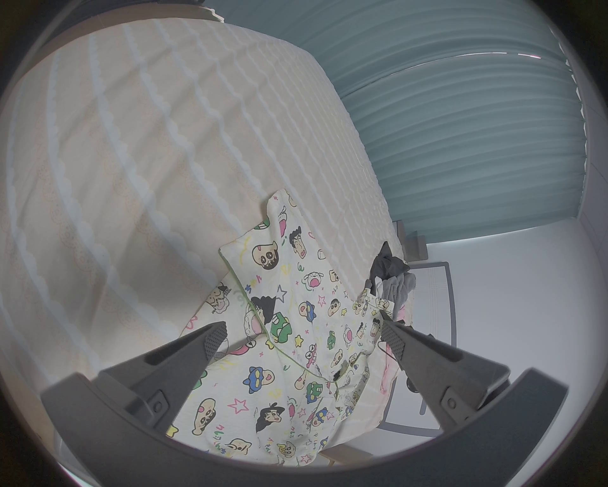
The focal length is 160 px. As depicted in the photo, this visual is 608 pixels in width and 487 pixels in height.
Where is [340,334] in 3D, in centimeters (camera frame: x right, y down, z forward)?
(9.5, 23.3, 38.7)

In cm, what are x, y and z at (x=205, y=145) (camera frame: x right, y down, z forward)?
(-13.7, -13.9, 18.8)

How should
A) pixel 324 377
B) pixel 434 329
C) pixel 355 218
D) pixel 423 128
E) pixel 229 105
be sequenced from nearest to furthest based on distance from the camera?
pixel 229 105 → pixel 324 377 → pixel 355 218 → pixel 423 128 → pixel 434 329

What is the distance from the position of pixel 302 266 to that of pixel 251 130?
0.273 meters

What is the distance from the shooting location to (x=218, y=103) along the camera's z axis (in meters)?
0.203

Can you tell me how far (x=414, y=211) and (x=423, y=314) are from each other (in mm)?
979

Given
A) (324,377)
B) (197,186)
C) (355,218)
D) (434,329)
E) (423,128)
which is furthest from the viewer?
(434,329)

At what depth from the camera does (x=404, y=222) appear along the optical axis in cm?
160.0

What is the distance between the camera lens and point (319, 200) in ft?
1.315

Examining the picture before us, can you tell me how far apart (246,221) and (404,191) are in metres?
1.560

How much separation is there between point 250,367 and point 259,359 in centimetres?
1.7

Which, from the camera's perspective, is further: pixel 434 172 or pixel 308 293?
pixel 434 172

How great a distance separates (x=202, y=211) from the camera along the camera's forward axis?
0.599 ft

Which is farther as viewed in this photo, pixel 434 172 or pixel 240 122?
pixel 434 172

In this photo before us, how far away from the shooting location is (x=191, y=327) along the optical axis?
0.496ft

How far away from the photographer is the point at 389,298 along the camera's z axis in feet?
1.954

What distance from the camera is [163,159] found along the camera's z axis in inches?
5.65

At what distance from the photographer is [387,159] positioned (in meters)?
1.180

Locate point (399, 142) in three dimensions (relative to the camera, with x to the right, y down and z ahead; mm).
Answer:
(742, -790, 1034)

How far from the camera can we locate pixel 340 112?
28.03 inches

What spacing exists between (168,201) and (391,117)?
141.0 centimetres

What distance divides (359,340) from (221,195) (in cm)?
52.1
